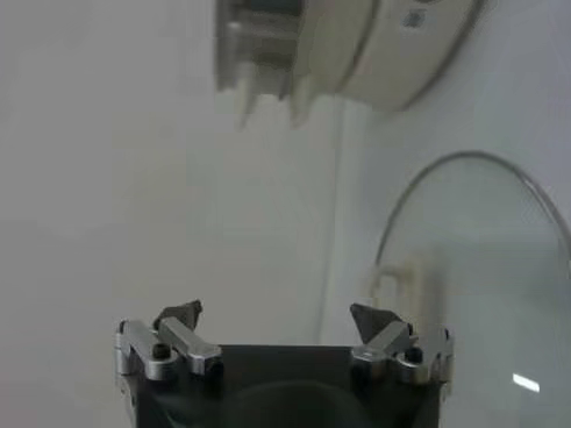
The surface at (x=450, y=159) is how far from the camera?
approximately 354 mm
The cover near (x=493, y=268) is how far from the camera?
approximately 287 mm
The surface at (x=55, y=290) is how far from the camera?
approximately 647 mm
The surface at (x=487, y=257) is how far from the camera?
approximately 295 mm
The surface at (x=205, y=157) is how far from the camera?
approximately 690 mm
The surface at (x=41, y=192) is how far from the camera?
approximately 646 mm
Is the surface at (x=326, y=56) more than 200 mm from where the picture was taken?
yep
